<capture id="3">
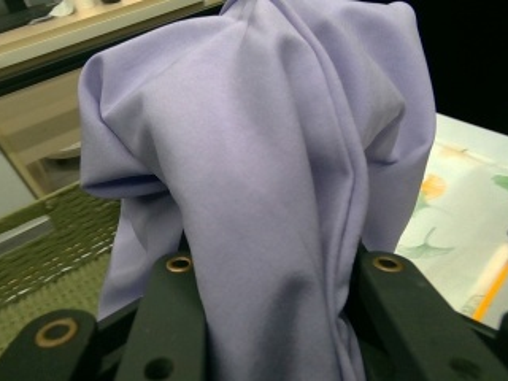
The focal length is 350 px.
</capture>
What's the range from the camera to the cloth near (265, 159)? Around 6.9 cm.
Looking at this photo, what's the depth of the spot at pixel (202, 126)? Around 7.0 cm.
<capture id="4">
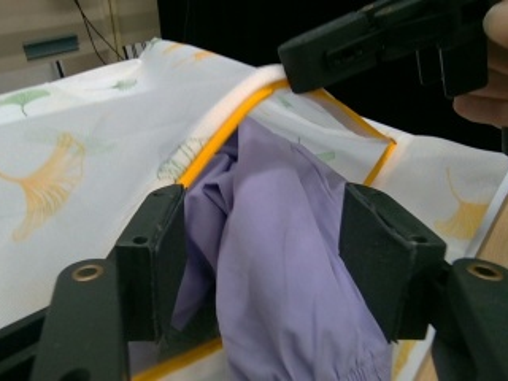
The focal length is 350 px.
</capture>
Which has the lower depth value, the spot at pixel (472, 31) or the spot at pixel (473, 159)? The spot at pixel (472, 31).
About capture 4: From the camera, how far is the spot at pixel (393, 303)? Around 7.6 cm.
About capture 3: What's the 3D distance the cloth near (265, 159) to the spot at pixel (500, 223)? Around 44.3 cm.
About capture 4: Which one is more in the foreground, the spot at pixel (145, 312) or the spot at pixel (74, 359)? The spot at pixel (74, 359).
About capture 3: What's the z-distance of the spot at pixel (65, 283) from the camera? Around 41.6 cm.
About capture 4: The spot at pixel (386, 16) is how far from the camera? Around 14.6 cm.
